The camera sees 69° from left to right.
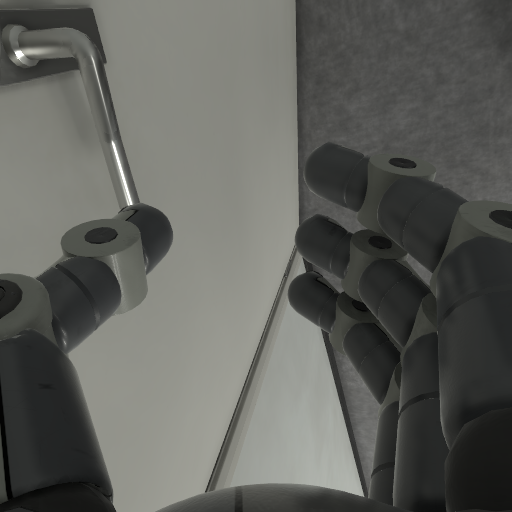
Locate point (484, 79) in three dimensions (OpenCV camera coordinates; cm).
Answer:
(63.2, -48.8, 102.2)

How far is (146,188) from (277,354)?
78.2 cm

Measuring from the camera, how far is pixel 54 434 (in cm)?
6.9

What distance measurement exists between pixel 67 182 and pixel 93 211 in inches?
1.51

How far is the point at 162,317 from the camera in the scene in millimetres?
471

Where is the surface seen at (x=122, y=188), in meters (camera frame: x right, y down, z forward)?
(-0.101, -0.051, 0.280)

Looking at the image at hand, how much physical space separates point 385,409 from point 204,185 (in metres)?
0.48

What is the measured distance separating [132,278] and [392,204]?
3.49 inches

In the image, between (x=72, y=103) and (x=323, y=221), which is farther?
(x=72, y=103)

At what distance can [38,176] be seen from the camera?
0.28 metres

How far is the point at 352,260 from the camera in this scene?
0.451 feet

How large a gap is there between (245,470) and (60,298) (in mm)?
858

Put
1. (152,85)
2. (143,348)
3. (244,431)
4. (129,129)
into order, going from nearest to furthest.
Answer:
(129,129)
(152,85)
(143,348)
(244,431)

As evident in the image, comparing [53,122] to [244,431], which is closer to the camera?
[53,122]

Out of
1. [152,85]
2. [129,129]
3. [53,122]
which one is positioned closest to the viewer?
[53,122]

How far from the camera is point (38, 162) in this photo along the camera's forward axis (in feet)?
0.90

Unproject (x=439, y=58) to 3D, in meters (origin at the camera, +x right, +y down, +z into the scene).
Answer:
(0.508, -0.547, 1.024)

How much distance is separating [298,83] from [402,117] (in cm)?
33.7

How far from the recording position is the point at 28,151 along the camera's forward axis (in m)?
0.27

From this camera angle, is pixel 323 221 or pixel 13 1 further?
pixel 13 1

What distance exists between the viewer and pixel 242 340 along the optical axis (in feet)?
2.70

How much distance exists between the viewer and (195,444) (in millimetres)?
614

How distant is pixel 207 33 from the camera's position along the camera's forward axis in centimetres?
52.4
